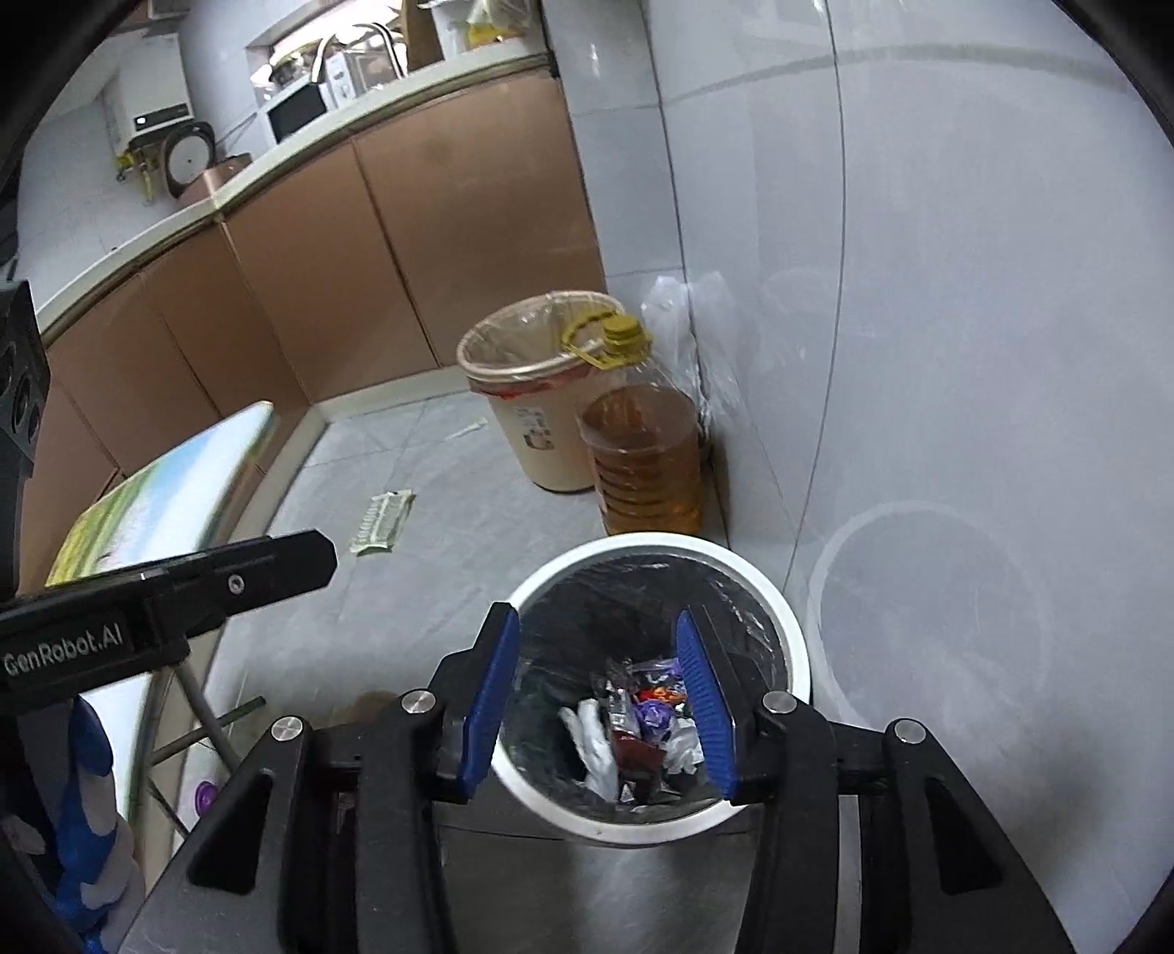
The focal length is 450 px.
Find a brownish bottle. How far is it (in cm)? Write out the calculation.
Location: (642, 435)
Endpoints: (580, 429), (697, 421)
Size in the image = sqrt((697 - 580)**2 + (429 - 421)**2) = 117 px
True size ~ 14.5 cm
Depth = focal length * true size / size in the image = 450 * 14.5 / 117 = 55.8 cm
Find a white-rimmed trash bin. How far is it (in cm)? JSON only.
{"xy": [613, 597], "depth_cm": 40.5}
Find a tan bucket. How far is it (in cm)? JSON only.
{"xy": [552, 382], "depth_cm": 59.5}
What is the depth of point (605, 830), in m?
0.23
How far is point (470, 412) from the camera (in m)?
1.04
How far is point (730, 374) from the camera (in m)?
0.48
